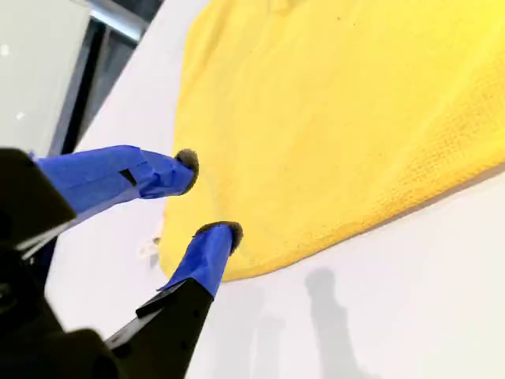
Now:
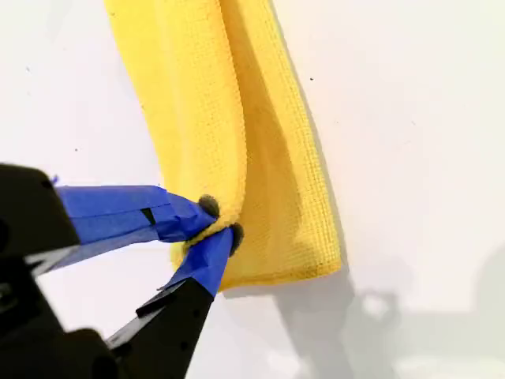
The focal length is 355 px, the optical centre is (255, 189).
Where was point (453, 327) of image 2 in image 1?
[263, 330]
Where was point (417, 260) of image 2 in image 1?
[254, 282]
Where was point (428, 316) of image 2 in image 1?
[252, 323]
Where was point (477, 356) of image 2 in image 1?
[271, 352]
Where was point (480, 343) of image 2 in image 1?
[274, 341]
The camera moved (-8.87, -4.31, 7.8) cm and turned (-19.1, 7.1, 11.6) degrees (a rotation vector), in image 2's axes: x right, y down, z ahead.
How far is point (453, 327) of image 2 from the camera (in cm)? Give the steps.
In image 1: (263, 330)
Lens distortion: small
Corrected for the turn = (263, 330) rotated by (19.1, -7.1, -11.6) degrees = (235, 206)
Shift in x = 235 - 453 = -218 px
Pixels from centre = 235 - 255 = -20 px
Depth = (focal length * move right - pixels from centre * move ahead) / shift = (355 * (-8.87) - (-20) * 7.8) / (-218) = (-3148.85 - (-156)) / (-218) = -2992.85 / (-218) = 13.7 cm
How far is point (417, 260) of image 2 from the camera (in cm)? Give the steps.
In image 1: (254, 282)
Lens distortion: small
Corrected for the turn = (254, 282) rotated by (19.1, -7.1, -11.6) degrees = (217, 165)
Shift in x = 217 - 417 = -200 px
Pixels from centre = 217 - 255 = -38 px
Depth = (focal length * move right - pixels from centre * move ahead) / shift = (355 * (-8.87) - (-38) * 7.8) / (-200) = (-3148.85 - (-296.4)) / (-200) = -2852.45 / (-200) = 14.3 cm
